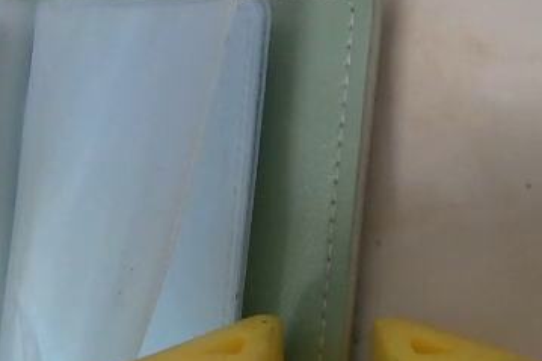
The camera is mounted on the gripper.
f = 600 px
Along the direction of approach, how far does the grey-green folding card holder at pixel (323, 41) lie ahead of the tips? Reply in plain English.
Depth-wise, along the approach, the grey-green folding card holder at pixel (323, 41) lies in front of the fingers by 0.021 m.
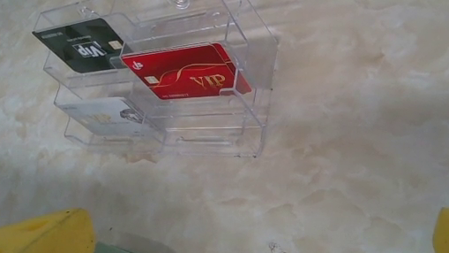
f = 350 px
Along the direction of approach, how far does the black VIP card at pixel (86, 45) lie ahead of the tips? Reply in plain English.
Depth-wise, along the approach, the black VIP card at pixel (86, 45) lies in front of the fingers by 0.216 m.
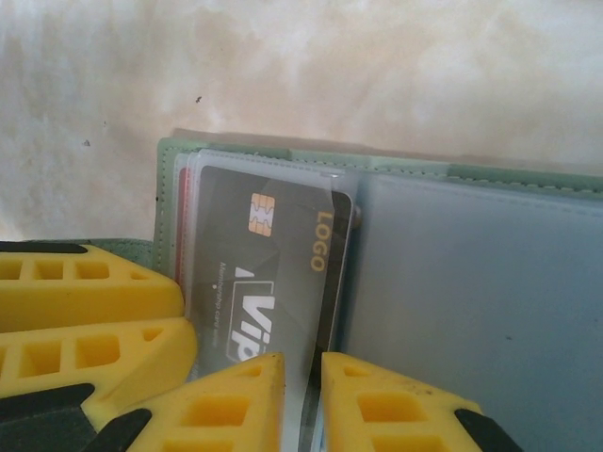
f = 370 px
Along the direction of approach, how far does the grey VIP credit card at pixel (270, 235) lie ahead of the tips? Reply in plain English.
Depth-wise, along the approach, the grey VIP credit card at pixel (270, 235) lies in front of the fingers by 0.025 m.
